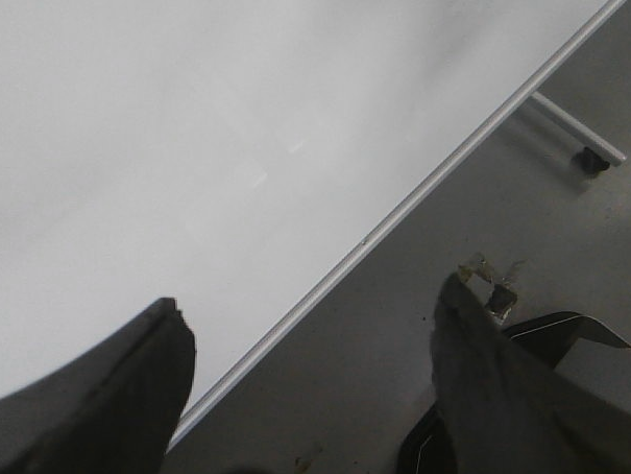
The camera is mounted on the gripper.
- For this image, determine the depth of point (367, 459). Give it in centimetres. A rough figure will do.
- Around 105 centimeters.
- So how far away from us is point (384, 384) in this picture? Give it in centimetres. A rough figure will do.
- Around 109 centimeters.
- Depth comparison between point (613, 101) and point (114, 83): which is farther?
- Point (613, 101).
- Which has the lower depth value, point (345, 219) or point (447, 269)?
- Point (345, 219).
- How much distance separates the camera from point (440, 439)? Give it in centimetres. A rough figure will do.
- Around 96 centimeters.
